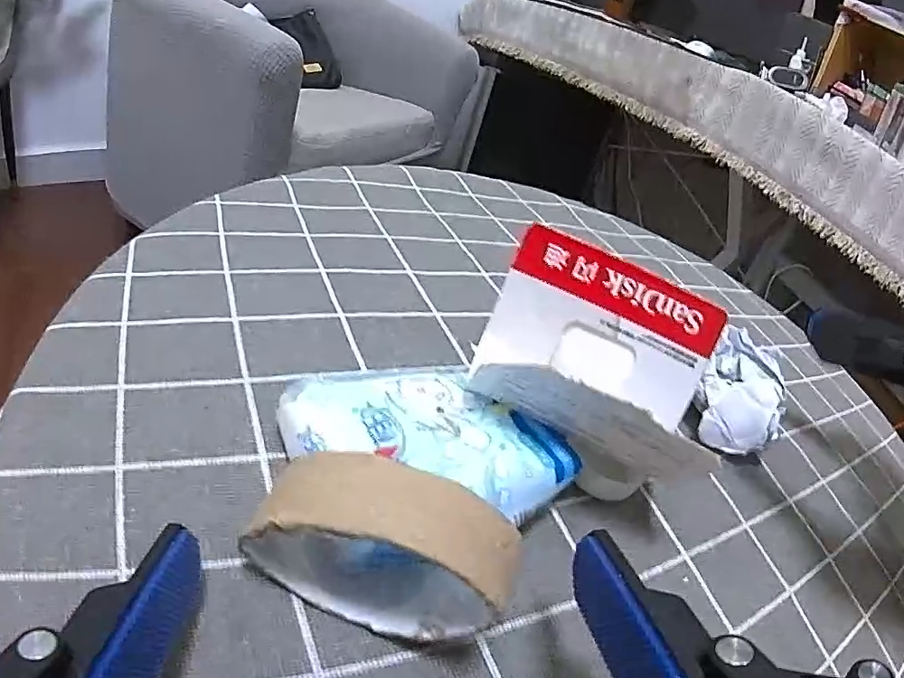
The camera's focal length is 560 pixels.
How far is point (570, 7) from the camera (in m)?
1.098
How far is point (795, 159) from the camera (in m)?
0.664
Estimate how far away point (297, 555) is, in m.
0.127
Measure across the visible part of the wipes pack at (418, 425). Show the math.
Real size ~ 8.5 cm
Opposite edges: (286, 384), (575, 474)
Apparent size = sqrt((575 - 286)**2 + (474 - 384)**2) = 303 px
